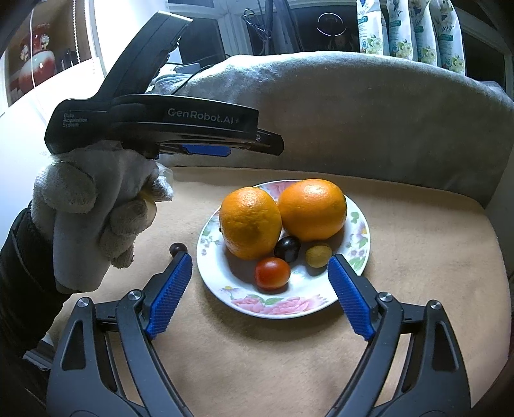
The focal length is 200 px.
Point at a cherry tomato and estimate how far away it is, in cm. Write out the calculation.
Location: (272, 271)
Edges: (254, 273), (290, 273)
Size in the image = 290 - 254 = 36 px
True size ≈ 3.2 cm
Distance from the camera = focal length · true size / size in the image = 200 · 3.2 / 36 = 17.8 cm
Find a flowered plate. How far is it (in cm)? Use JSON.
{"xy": [227, 275], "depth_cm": 18.5}
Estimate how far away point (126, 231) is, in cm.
10.2
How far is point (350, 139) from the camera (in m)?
0.23
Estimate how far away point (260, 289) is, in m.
0.17
